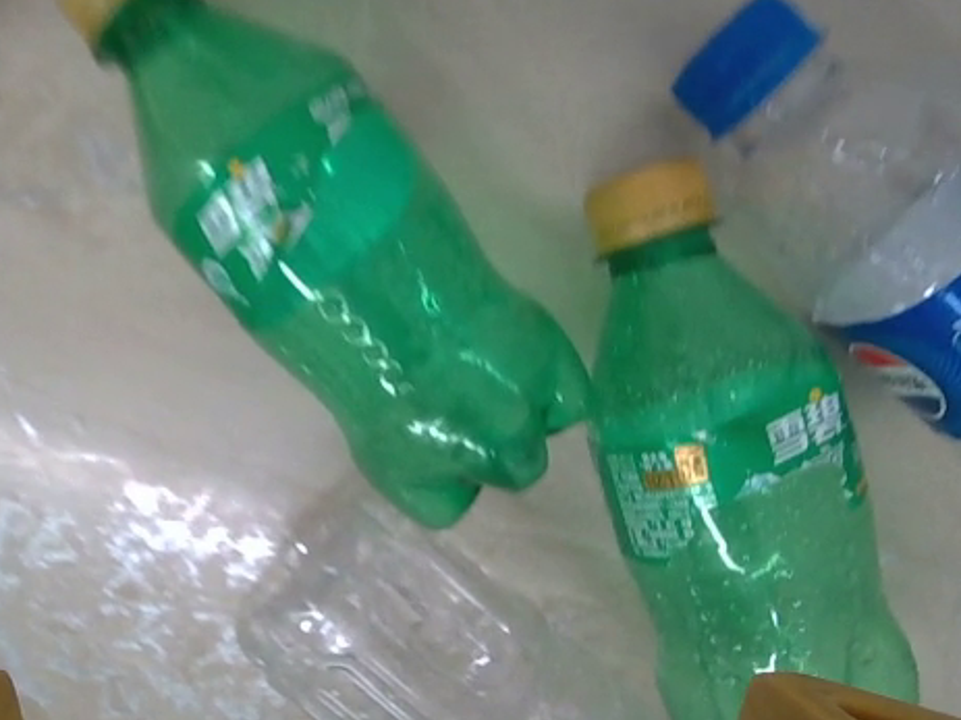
**Given a maximum fingertip travel of 61 mm, is the label within reach of the gripper? Reply YES or NO.**
NO.

**With a reach of 50 mm from the fingertips, would the gripper be unable to touch the green bottle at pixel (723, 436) without moving the arm? Reply YES or NO.**
YES.

